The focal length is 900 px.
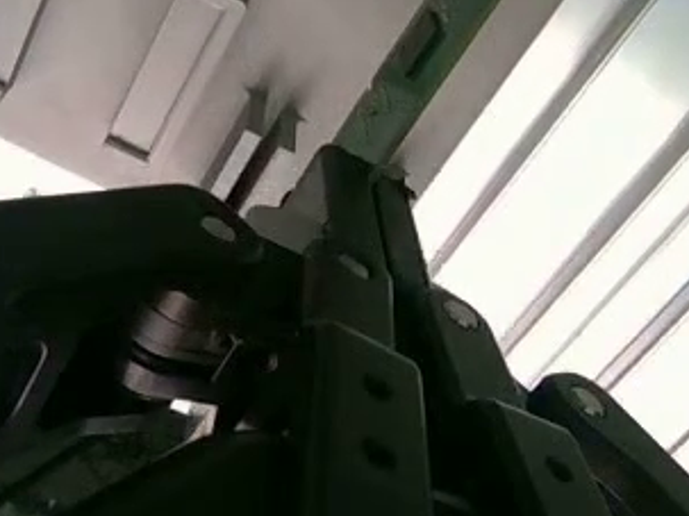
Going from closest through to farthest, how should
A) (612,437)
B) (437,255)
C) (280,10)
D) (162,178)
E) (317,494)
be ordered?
(317,494) → (612,437) → (280,10) → (162,178) → (437,255)

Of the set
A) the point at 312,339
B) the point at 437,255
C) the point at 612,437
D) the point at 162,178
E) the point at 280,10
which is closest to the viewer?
the point at 312,339

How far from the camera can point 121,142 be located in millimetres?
249

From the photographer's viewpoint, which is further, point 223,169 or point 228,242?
point 223,169

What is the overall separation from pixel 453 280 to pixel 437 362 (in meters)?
0.180

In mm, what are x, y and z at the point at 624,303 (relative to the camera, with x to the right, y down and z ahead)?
(92, 15, 303)

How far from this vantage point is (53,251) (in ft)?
0.316

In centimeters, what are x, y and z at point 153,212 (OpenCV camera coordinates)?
(-2.4, -0.6, 11.2)

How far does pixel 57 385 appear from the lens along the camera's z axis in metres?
0.105

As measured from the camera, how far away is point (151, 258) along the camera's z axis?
10.4 cm

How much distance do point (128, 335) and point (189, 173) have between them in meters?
0.158

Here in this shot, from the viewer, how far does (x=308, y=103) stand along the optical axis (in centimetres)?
25.5

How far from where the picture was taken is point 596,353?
31.4 centimetres

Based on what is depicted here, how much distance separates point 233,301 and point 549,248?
0.195 metres

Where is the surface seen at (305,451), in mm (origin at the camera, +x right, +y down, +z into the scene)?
(-4, 18, 82)

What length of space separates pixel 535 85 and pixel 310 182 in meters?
0.125

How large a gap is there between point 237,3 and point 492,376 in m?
0.142

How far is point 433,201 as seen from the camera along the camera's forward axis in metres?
0.281

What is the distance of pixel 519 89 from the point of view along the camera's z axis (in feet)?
0.859

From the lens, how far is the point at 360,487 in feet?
0.261

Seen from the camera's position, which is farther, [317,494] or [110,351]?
[110,351]

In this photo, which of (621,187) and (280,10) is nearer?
(280,10)
